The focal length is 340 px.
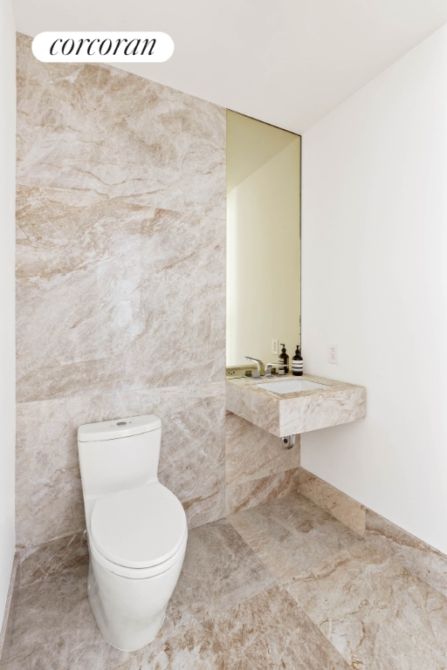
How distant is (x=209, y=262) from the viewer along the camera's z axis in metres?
1.94

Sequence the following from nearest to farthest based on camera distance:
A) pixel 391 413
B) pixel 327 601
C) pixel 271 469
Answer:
pixel 327 601 < pixel 391 413 < pixel 271 469

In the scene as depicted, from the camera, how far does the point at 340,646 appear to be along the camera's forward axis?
126cm

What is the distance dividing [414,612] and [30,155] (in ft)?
8.32

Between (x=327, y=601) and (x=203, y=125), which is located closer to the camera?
(x=327, y=601)

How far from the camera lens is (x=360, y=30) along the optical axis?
1473 millimetres

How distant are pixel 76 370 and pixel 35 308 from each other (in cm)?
33

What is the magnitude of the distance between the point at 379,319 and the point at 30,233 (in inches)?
67.9

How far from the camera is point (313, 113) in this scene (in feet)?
6.77

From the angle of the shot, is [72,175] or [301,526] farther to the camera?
[301,526]

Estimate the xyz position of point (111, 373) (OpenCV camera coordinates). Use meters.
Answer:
(-0.56, 0.19, 1.70)

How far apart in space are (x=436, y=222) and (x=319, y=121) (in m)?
1.10

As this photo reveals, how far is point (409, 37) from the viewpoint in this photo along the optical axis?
1512mm

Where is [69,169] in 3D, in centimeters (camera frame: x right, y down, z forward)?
(-72, -77, 159)

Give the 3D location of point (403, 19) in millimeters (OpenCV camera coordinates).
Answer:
(750, -1313, 1418)

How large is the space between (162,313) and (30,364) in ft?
2.16

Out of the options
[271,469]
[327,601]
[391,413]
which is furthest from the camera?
[271,469]

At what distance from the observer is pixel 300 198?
90.7 inches

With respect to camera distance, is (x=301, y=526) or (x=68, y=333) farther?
(x=301, y=526)

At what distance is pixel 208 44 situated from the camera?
5.07ft

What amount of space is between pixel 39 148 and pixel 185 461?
170 cm

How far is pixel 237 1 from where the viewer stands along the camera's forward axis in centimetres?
134

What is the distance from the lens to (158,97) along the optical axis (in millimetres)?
1796
